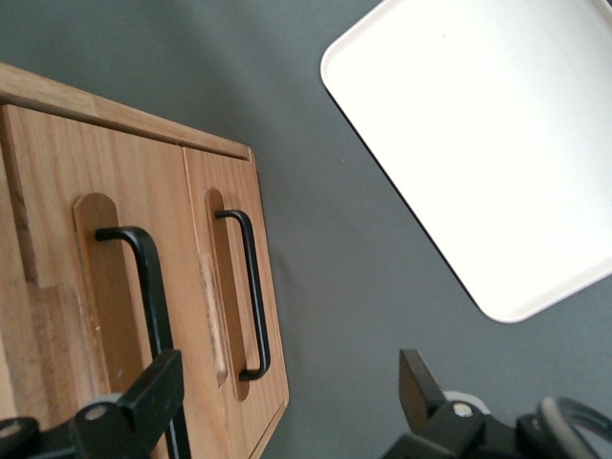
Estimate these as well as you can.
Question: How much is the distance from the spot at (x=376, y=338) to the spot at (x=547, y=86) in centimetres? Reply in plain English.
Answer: It's about 34.4 cm.

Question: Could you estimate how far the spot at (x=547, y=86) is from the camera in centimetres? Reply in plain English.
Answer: Roughly 38.8 cm.

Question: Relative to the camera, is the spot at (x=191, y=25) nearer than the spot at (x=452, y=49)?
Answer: No.

